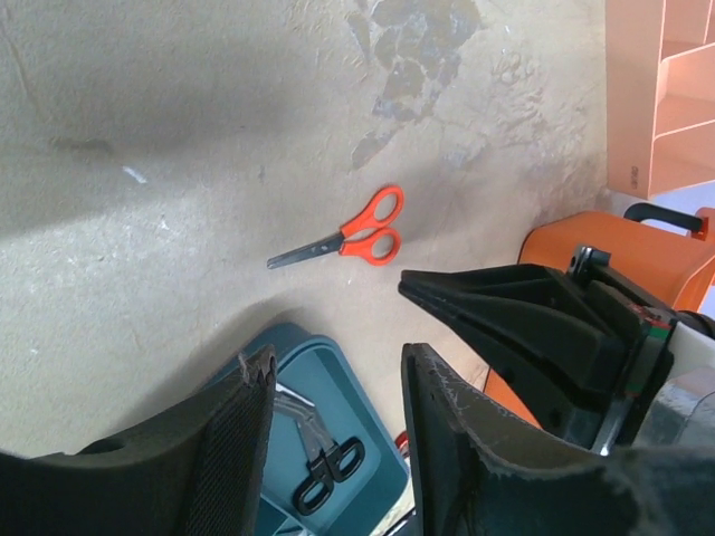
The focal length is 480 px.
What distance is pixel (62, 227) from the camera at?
0.165 metres
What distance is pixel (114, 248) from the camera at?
0.179 metres
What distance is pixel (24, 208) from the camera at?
0.155 metres
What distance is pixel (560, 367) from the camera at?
0.191 metres
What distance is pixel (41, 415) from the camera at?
0.185 metres
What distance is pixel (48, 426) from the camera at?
0.188 metres
